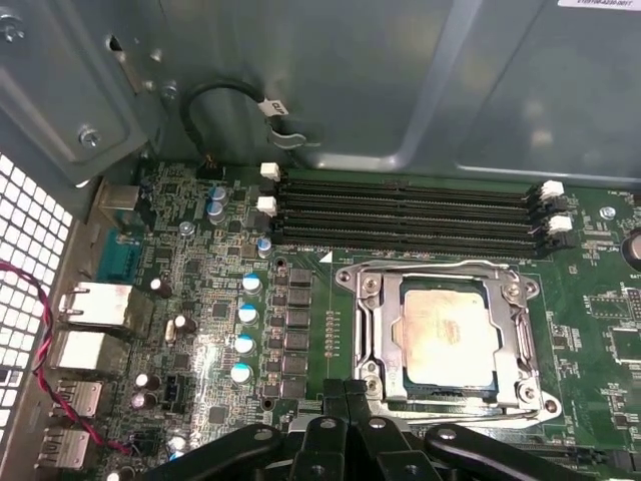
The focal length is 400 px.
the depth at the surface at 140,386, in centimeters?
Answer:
Maybe 16.3 centimeters.
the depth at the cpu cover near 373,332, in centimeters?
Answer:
Maybe 18.2 centimeters.
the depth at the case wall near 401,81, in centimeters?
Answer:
Maybe 16.9 centimeters.
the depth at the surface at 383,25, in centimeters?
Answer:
Maybe 14.5 centimeters.
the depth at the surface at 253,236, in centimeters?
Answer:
Maybe 20.4 centimeters.
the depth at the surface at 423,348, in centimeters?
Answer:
Maybe 17.8 centimeters.
